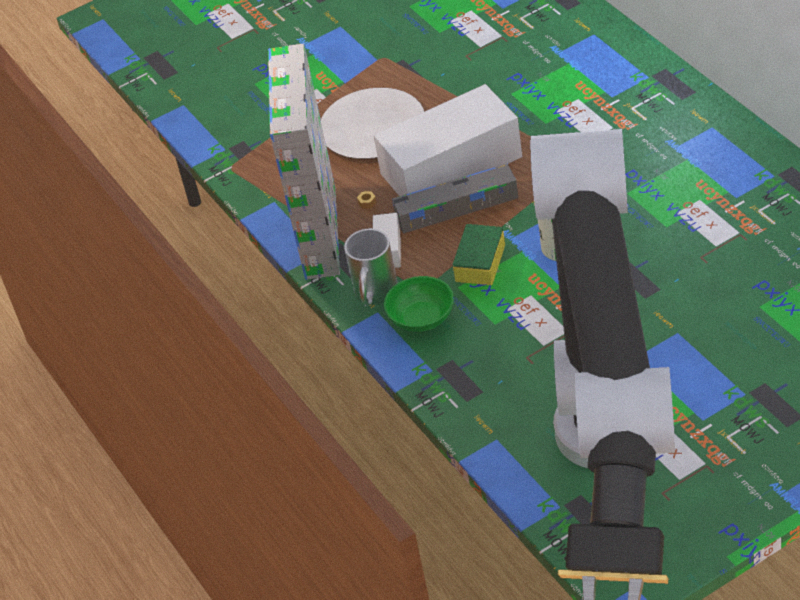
sensor-to-box at (449, 142) distance	3.06m
lens-to-sponge at (479, 254) distance	2.94m
direct distance the box at (449, 142)–the sponge at (479, 254)	0.22m
sensor-to-point (584, 451) distance	2.29m
point (72, 551) camera range	3.61m
point (548, 224) depth	2.91m
